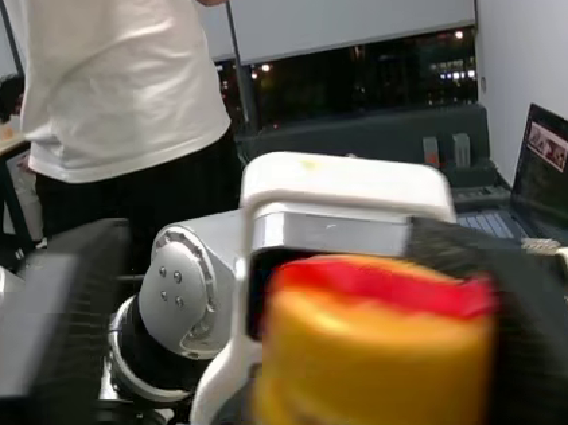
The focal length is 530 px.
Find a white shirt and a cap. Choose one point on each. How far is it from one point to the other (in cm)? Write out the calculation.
White shirt: at (111, 36), depth ≈ 85.6 cm
Cap: at (373, 373), depth ≈ 6.7 cm
Difference across the image ≈ 31.7 cm
Depth difference = 85.6 - 6.7 = 78.9 cm
Distance = √(difference across the image² + depth difference²) = √(31.7² + 78.9²) = 85.0 cm
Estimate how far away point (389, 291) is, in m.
0.074
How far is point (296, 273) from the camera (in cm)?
7.8
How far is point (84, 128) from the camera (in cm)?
87.8
